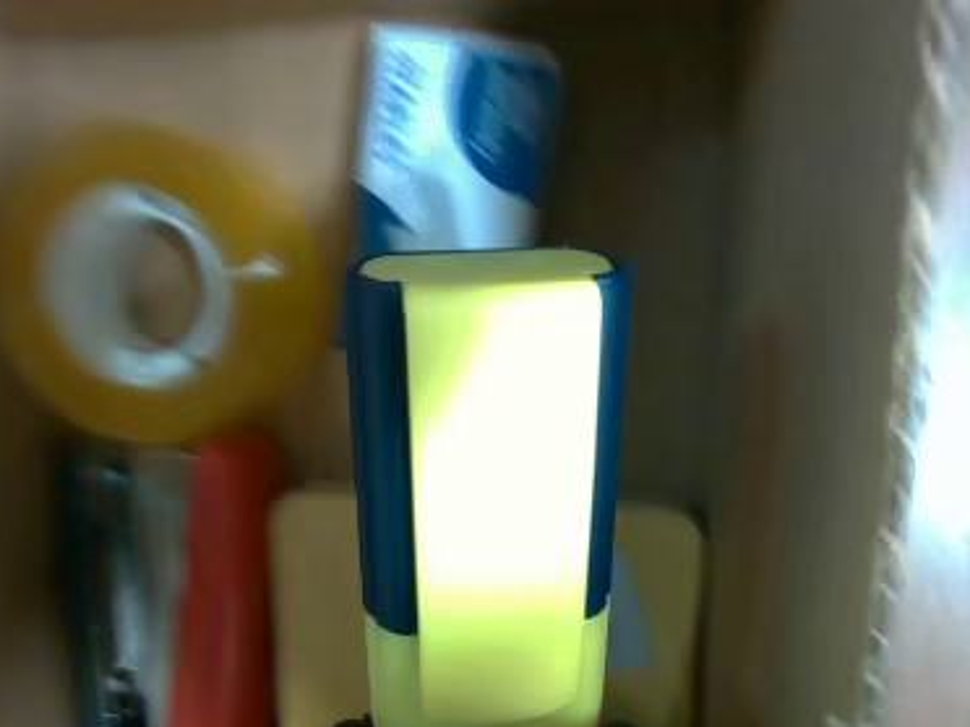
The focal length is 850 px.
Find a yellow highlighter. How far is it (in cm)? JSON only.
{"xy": [486, 329], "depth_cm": 6.8}
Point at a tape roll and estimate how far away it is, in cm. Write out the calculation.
Pixel: (134, 186)
Edge pixels: (34, 168), (268, 402)
Size in pixels = √((268 - 34)² + (402 - 168)²) = 331 px
Actual size ≈ 5.7 cm
Depth = focal length × actual size / size in pixels = 850 × 5.7 / 331 = 14.6 cm
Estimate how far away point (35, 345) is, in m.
0.15
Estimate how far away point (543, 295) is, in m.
0.07
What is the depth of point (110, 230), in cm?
15.2
